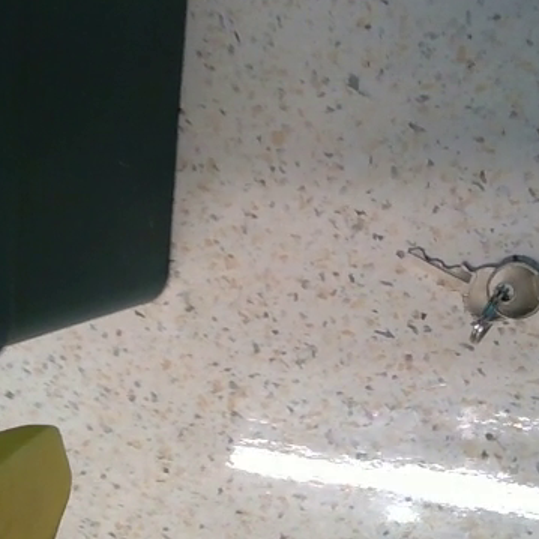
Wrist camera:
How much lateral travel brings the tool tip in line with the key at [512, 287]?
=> Probably 4.3 centimeters right.
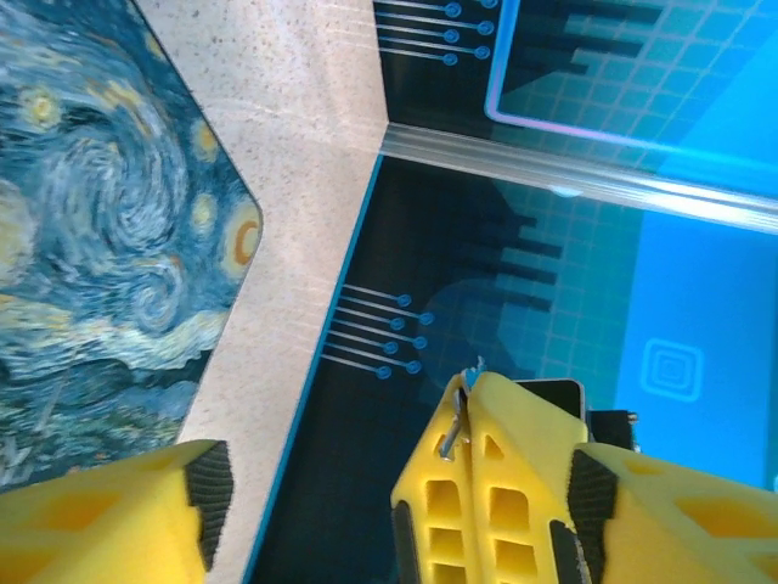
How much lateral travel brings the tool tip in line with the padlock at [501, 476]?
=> Probably 2.6 centimeters right.
